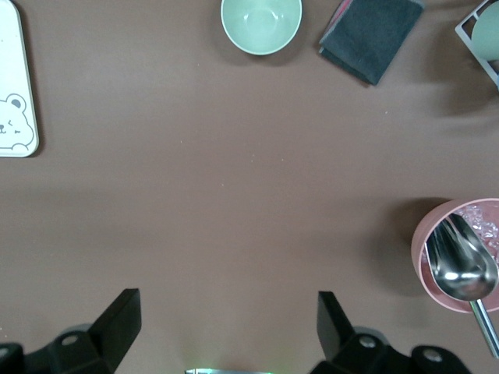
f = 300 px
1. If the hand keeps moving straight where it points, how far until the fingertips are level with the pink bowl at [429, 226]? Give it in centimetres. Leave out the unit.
30.7
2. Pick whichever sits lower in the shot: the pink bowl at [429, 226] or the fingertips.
the fingertips
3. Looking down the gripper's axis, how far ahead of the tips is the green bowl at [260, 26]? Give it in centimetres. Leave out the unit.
35.0
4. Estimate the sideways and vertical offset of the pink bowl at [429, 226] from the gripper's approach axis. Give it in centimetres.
29.6 right, then 3.7 down
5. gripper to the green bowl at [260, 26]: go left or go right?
right
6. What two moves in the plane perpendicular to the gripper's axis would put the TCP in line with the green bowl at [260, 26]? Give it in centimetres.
2.9 right, then 27.9 up
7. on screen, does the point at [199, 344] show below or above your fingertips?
below
